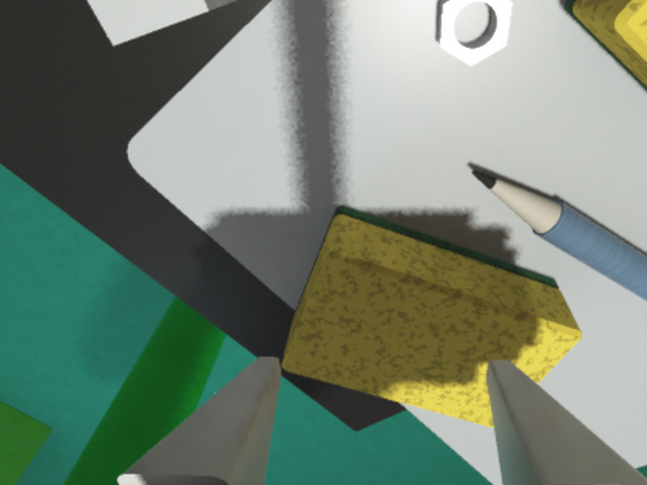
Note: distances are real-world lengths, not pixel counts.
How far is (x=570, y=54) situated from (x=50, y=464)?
211.6cm

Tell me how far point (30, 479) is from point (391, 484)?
1.390 metres

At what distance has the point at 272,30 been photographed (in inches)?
5.59

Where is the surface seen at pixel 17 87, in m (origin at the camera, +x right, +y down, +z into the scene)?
(-0.107, -0.055, 0.165)

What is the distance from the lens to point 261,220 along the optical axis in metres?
0.184

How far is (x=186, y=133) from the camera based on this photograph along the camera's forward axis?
166mm

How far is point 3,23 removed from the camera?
6.02 inches

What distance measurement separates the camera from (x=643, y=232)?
0.541 feet

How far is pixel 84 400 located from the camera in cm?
147.6

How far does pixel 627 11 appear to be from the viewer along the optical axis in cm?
9.5

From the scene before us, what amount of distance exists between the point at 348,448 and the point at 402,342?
1474mm

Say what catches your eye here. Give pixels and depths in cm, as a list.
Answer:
- marker (609, 255): 15.6 cm
- sponge (422, 317): 15.8 cm
- nut (490, 36): 12.8 cm

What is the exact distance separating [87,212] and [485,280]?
164mm

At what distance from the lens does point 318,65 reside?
146 mm

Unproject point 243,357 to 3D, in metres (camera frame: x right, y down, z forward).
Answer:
(-0.222, 0.326, 1.277)
